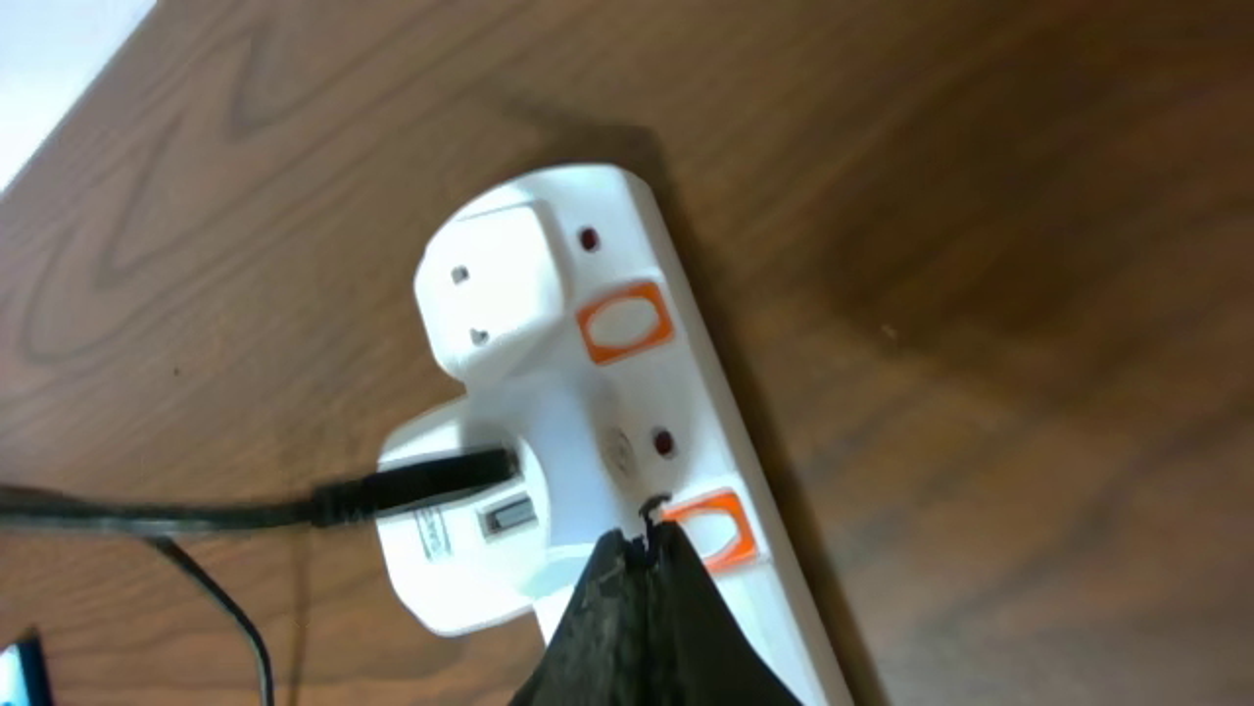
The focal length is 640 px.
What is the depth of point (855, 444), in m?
0.155
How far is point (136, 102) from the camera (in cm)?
32.5
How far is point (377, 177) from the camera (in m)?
0.238
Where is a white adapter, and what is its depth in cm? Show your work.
Location: (569, 336)
Edge pixels: (386, 557), (740, 418)
Size in the image = √((740 − 386)² + (557 − 418)²) = 380 px
Actual size ≈ 9.1 cm
Distance from the camera = focal length × actual size / size in the image = 640 × 9.1 / 380 = 15.3 cm
